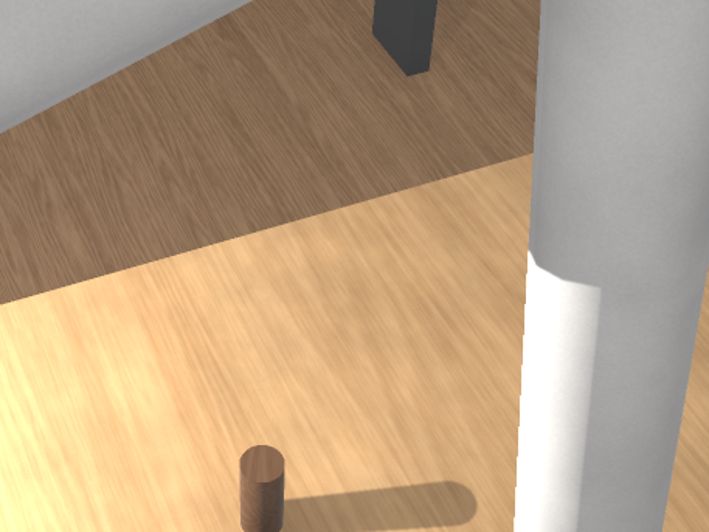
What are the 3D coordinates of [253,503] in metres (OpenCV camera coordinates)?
(-0.056, 0.132, 0.687)

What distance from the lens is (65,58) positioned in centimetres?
21.0

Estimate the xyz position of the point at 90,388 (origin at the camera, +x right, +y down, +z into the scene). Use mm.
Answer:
(-169, 79, 781)

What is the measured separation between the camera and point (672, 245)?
0.265m

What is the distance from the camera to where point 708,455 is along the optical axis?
30.51 inches

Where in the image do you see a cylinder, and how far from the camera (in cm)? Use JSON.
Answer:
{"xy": [261, 492], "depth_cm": 67.8}

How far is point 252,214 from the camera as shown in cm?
203.0

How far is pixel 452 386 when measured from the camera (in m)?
0.800

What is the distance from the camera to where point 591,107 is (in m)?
0.245

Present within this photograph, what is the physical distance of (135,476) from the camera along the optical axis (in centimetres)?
73.6

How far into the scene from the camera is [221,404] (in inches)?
30.65
